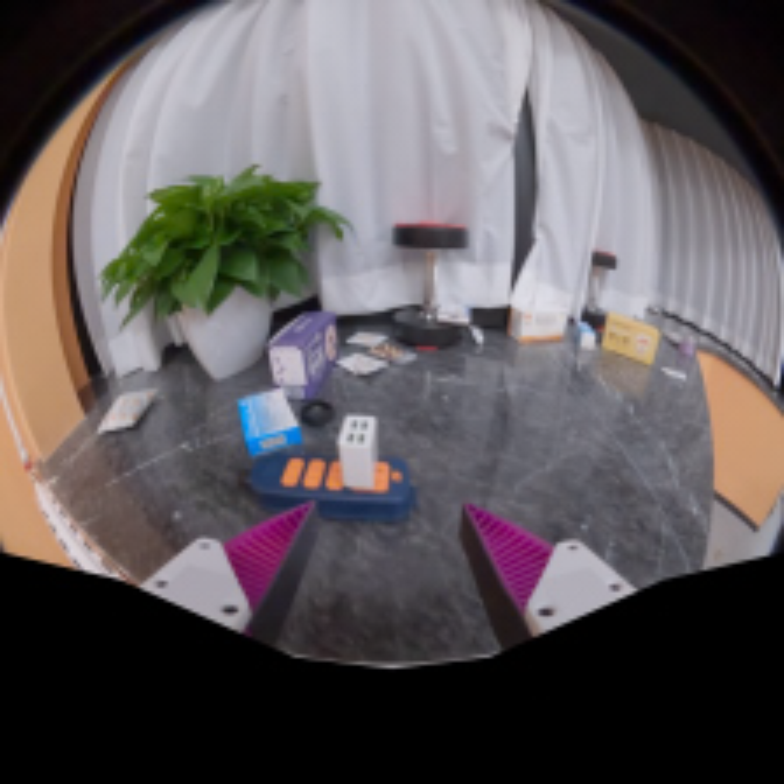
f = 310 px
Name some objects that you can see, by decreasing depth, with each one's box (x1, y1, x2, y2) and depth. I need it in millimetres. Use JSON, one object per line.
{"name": "black stool", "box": [581, 252, 616, 332], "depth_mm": 858}
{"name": "white orange box", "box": [508, 308, 570, 343], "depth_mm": 708}
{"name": "black stool", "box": [392, 224, 469, 346], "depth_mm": 647}
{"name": "yellow box", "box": [602, 315, 662, 364], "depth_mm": 639}
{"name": "white packet", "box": [336, 354, 388, 374], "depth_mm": 582}
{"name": "purple box", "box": [270, 312, 336, 399], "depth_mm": 449}
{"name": "black ring", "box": [301, 399, 332, 427], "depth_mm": 442}
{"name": "blue box", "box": [238, 388, 301, 458], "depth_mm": 392}
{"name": "green potted plant", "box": [102, 164, 350, 378], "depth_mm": 342}
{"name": "blue orange power strip", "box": [248, 452, 416, 522], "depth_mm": 283}

